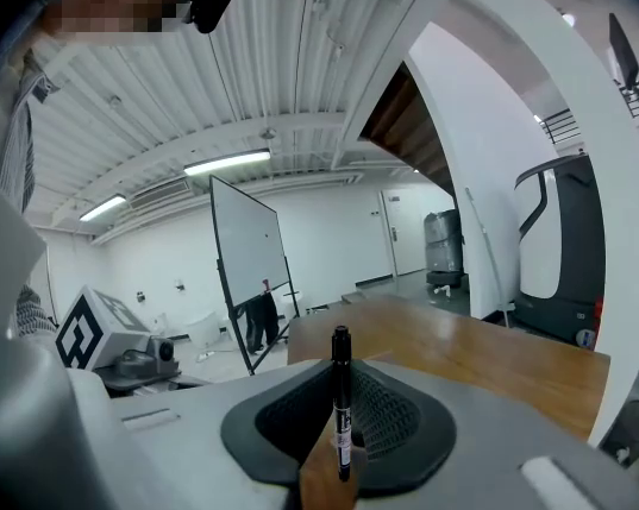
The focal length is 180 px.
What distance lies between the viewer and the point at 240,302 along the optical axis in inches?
44.90

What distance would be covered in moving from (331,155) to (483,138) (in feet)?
7.97

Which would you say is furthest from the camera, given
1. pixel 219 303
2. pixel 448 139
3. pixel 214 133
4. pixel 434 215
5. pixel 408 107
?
pixel 219 303

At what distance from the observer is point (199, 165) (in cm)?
203.7

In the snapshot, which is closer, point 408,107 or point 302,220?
point 408,107

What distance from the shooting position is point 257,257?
152.7 cm

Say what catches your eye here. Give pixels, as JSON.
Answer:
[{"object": "black marker", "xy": [340, 403]}]

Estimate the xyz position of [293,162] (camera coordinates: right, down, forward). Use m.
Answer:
(-0.497, -1.673, 3.094)

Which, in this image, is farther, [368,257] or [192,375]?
[368,257]

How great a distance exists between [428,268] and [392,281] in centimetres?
111.2

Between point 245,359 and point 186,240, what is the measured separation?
10.376ft

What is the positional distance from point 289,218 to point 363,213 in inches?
59.40

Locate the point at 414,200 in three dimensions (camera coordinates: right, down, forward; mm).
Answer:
(2225, -1339, 3831)

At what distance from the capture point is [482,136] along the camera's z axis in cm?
97.4

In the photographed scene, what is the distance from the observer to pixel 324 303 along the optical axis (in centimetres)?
344.9

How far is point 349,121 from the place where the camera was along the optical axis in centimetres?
192.6

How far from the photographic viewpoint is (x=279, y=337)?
5.272ft

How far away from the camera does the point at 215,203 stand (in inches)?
42.70
